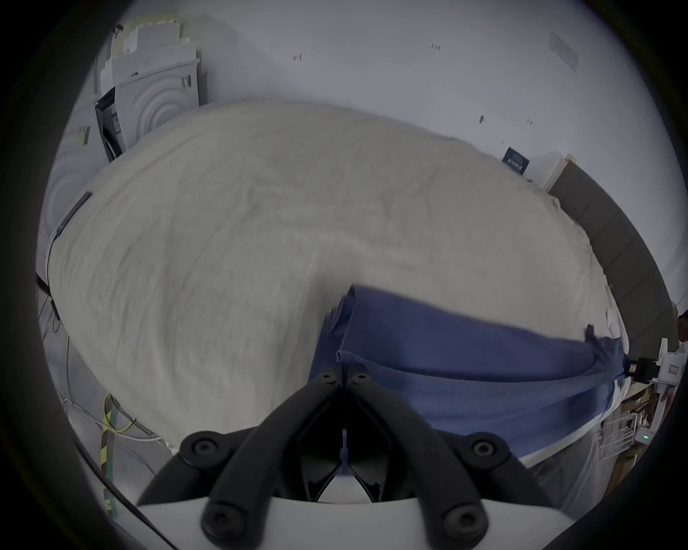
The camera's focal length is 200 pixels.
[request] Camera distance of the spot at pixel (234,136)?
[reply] 14.0 inches
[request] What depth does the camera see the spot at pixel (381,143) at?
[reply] 16.6 inches
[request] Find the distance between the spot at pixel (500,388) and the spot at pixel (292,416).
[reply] 8.4 inches
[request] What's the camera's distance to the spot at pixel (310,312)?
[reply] 6.4 inches
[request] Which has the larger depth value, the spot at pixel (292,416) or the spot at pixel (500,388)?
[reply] the spot at pixel (500,388)
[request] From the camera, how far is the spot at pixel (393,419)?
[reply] 2.3 inches
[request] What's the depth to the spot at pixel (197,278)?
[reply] 6.3 inches
